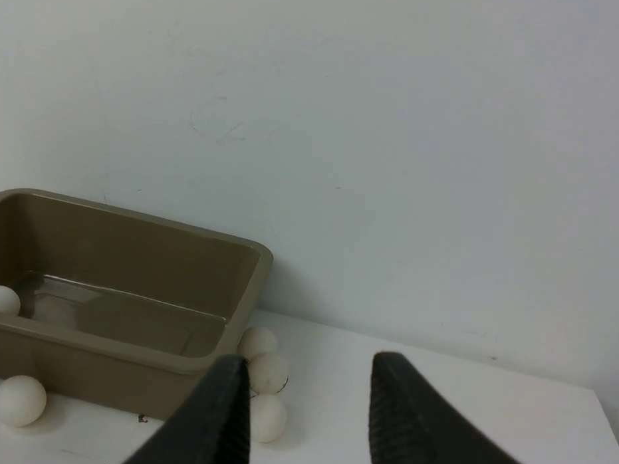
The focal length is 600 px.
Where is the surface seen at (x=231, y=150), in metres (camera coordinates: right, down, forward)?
(-0.082, -0.085, 0.628)

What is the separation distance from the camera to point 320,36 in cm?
56.3

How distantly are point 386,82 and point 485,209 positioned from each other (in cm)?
16.5

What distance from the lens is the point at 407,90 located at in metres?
0.57

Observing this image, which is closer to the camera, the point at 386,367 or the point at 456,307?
the point at 386,367

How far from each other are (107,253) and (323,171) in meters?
0.26

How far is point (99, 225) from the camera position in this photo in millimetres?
656

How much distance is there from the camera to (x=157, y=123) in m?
0.63

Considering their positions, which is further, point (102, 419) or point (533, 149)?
point (533, 149)

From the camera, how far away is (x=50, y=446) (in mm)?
478

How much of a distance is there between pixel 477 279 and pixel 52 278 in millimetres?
478

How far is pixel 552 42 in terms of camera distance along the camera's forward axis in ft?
1.77

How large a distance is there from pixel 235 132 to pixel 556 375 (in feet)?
1.49

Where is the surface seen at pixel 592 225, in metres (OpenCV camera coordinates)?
(0.281, -0.007, 0.612)

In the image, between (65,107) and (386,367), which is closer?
(386,367)

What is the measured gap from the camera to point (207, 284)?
668mm

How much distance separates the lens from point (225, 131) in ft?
2.03
